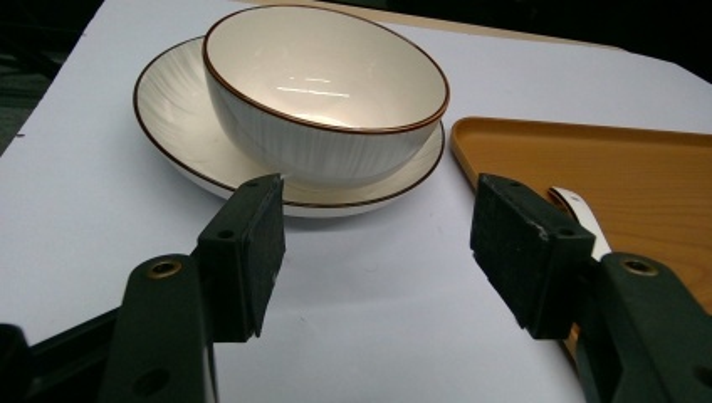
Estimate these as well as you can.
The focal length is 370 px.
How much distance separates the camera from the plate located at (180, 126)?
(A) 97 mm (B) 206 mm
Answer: B
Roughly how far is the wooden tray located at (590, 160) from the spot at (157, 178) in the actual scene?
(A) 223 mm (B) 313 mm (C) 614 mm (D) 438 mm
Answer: B
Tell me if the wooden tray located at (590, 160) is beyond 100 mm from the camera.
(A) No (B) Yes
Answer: B
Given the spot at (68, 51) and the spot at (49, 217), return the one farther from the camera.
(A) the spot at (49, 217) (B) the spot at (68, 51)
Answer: B
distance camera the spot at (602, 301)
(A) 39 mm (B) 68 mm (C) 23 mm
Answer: B
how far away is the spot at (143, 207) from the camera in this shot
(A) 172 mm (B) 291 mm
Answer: A
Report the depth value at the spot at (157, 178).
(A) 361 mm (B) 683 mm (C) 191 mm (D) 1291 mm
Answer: C
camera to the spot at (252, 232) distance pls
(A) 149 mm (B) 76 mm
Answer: B
